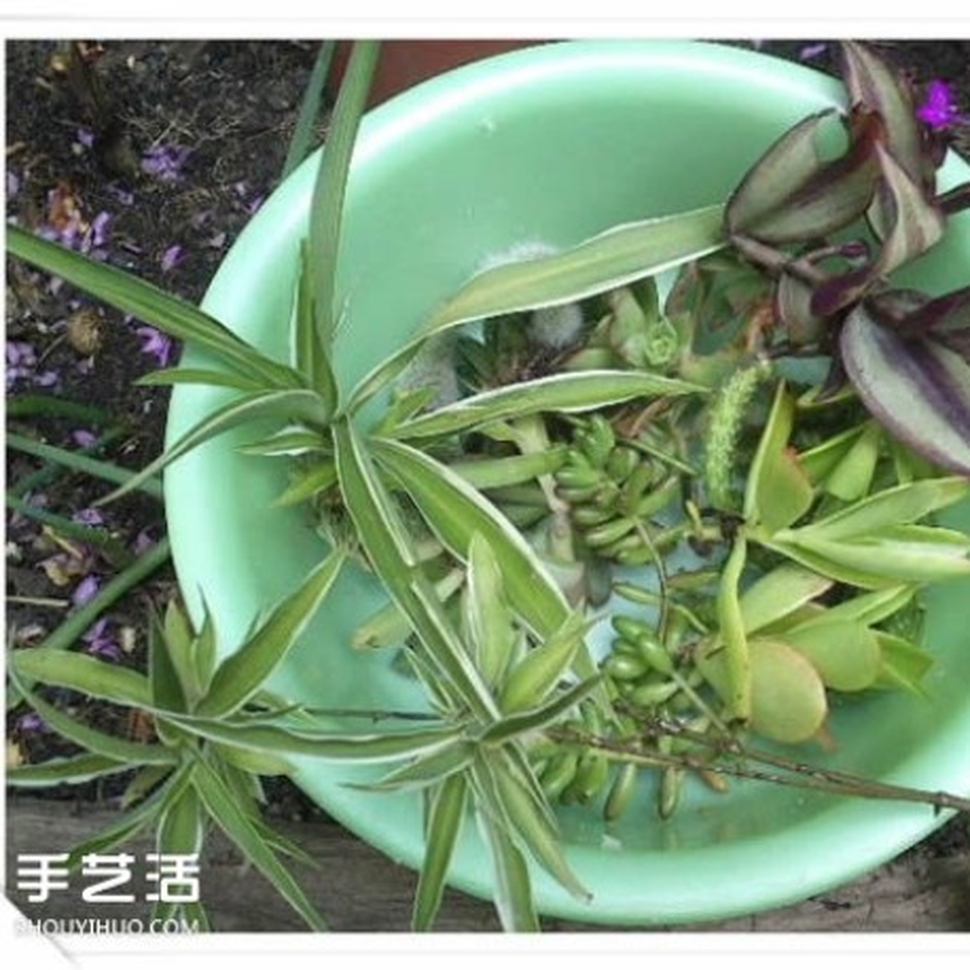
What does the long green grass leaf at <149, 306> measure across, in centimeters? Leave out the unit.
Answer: 1.3
